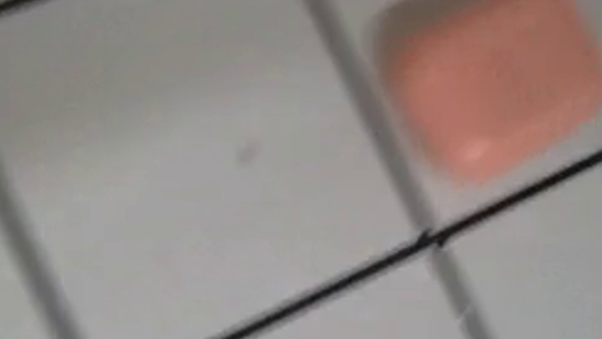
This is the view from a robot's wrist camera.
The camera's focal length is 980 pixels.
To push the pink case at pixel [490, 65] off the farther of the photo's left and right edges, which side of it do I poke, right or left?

right

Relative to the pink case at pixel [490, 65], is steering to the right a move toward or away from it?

toward

